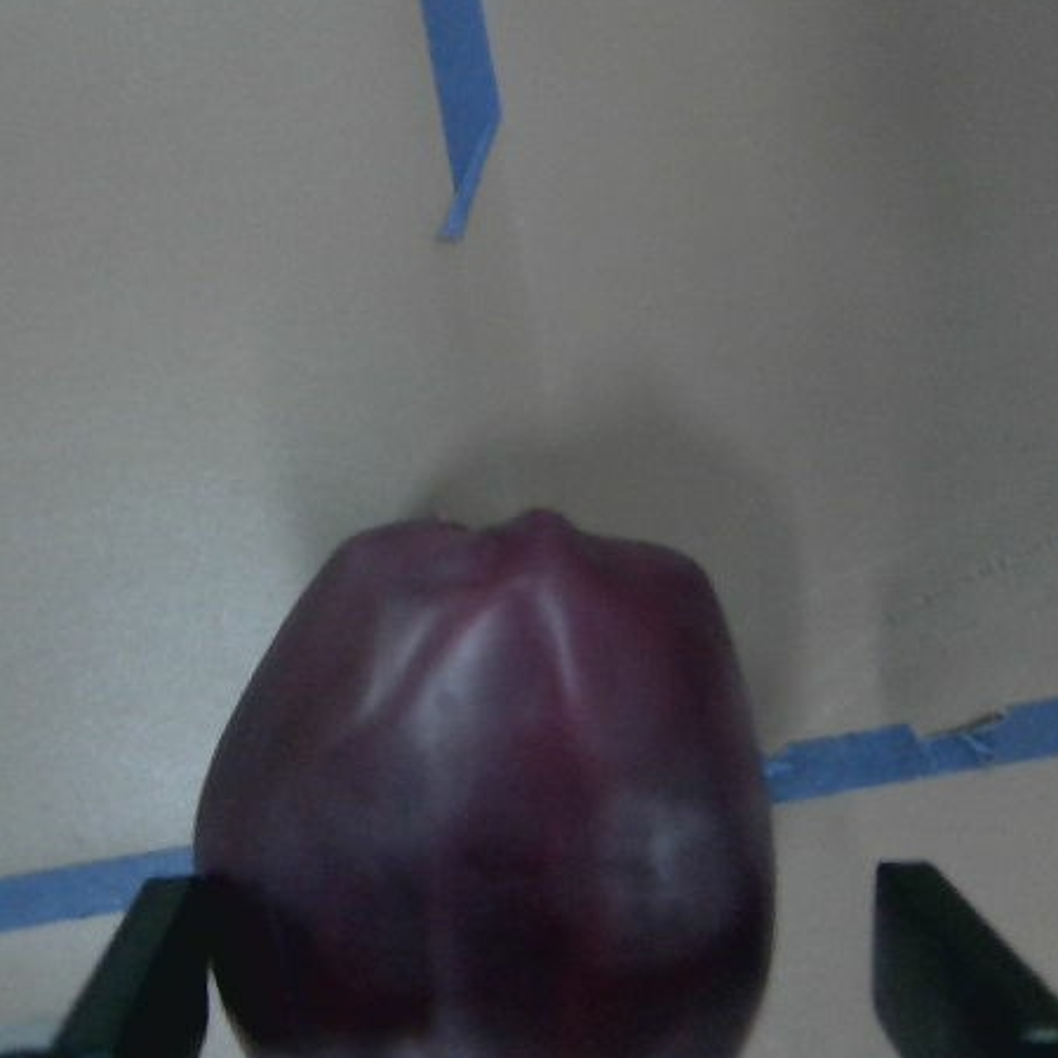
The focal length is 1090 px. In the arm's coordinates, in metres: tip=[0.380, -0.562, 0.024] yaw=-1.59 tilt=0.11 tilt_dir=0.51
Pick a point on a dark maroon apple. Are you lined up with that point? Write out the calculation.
Dark maroon apple: pixel (483, 845)
Going straight down, the gripper lands at: (535, 894)
Offset right in the picture ≈ -0.006 m
Offset up in the picture ≈ 0.015 m
Picture right, in the arm's axes = (cos(yaw), sin(yaw)) = (cos(-1.59), sin(-1.59)) = (-0.019, -1.000)
Picture up, in the arm's axes = (-sin(yaw), cos(yaw)) = (1.000, -0.019)
Move = offset right * picture right + offset up * picture up = -0.006 * (-0.019, -1.000) + 0.015 * (1.000, -0.019) = (0.015, 0.006) m
Goal = tip + move = (0.380, -0.562) + (0.015, 0.006) = (0.395, -0.556) m
Length of the move = sqrt(0.015^2 + 0.006^2) = 0.016 m
Lined up (within 0.02 m)? 0.016 < 0.02, so yes
